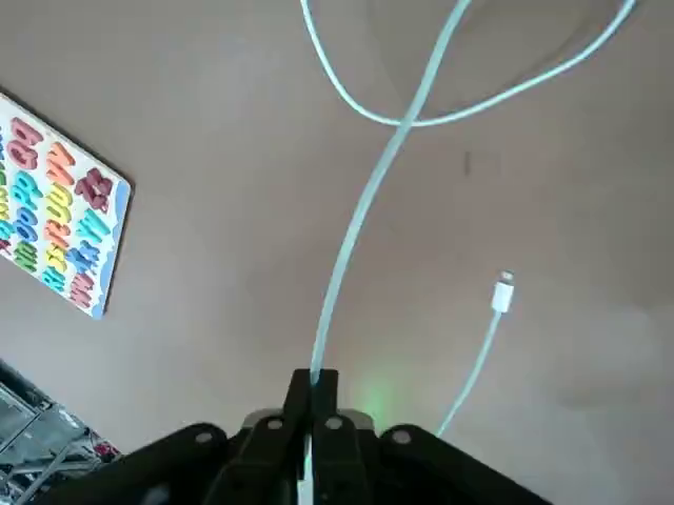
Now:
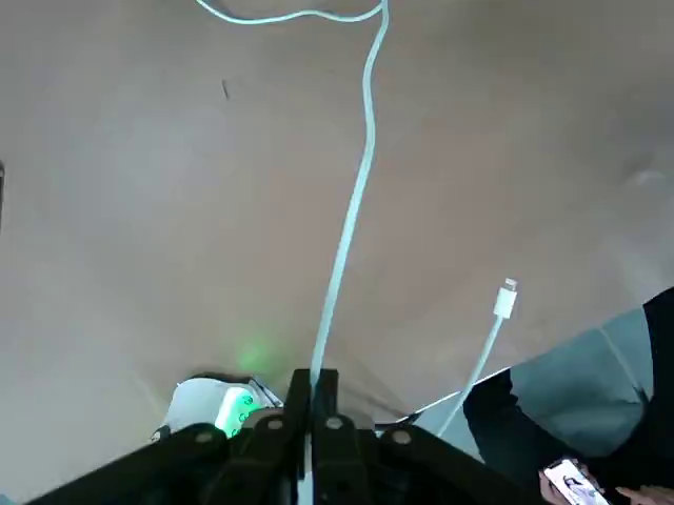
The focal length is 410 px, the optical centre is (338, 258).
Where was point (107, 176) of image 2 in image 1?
[262, 223]
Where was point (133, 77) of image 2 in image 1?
[329, 118]
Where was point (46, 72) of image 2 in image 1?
[208, 88]
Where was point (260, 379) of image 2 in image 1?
hidden
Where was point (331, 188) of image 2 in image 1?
[569, 308]
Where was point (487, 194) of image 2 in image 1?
out of view
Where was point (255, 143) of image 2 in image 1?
[482, 235]
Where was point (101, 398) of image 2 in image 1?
[205, 405]
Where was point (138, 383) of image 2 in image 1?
[247, 406]
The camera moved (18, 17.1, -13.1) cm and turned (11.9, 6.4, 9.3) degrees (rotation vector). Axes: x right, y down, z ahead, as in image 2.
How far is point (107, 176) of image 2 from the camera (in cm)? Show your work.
Match in image 1: (262, 223)
Lens distortion: small
With the camera's turn undone = (262, 223) rotated by (-11.9, -6.4, -9.3) degrees = (215, 326)
Parallax in y = 326 - 176 = 150 px
Pixels from centre = 326 - 258 = 68 px
Depth = (focal length × move down - pixels from centre × move ahead) / parallax = (410 × 17.1 - 68 × (-13.1)) / 150 = (7011 - (-890.8)) / 150 = 7901.8 / 150 = 52.7 cm
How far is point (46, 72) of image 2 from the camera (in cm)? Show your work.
Match in image 1: (208, 88)
Lens distortion: small
With the camera's turn undone = (208, 88) rotated by (-11.9, -6.4, -9.3) degrees = (146, 202)
Parallax in y = 202 - 72 = 130 px
Pixels from centre = 202 - 258 = -56 px
Depth = (focal length × move down - pixels from centre × move ahead) / parallax = (410 × 17.1 - (-56) × (-13.1)) / 130 = (7011 - 733.6) / 130 = 6277.4 / 130 = 48.3 cm
